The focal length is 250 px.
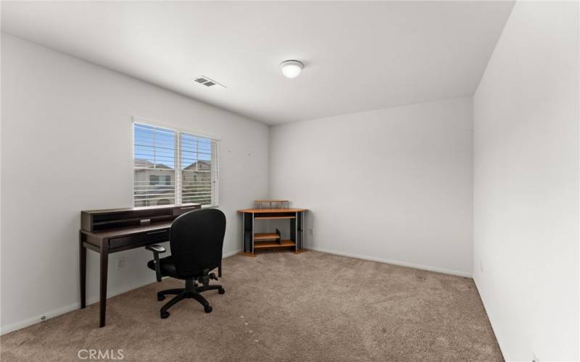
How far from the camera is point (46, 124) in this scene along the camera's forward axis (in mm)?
2316

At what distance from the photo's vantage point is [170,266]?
95.7 inches

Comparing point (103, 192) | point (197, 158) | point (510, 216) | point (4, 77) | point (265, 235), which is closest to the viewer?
point (510, 216)

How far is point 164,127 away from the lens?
3348 mm

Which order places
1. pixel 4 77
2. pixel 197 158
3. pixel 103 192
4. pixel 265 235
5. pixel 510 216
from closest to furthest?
pixel 510 216 < pixel 4 77 < pixel 103 192 < pixel 197 158 < pixel 265 235

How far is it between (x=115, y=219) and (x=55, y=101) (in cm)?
126

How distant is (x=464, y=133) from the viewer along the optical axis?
3.49m

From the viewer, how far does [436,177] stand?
3.68 m

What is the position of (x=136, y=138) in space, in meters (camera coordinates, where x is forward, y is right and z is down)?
(3.06, -1.89, -0.52)

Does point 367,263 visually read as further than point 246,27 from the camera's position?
Yes

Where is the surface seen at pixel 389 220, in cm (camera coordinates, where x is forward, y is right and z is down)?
(405, 162, 64)

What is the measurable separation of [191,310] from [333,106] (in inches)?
134

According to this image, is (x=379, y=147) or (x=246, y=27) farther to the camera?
(x=379, y=147)

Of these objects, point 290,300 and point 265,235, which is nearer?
point 290,300

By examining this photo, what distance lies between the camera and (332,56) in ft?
8.02

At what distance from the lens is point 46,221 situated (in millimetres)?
2311

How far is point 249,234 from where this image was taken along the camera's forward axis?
14.7 feet

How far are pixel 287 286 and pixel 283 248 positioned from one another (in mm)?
1670

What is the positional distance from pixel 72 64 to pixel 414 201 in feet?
15.0

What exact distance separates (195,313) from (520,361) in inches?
98.0

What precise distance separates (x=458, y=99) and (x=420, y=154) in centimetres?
89

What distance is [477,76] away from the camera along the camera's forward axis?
2.85 metres

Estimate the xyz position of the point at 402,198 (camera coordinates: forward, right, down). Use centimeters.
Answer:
(395, 179, 27)
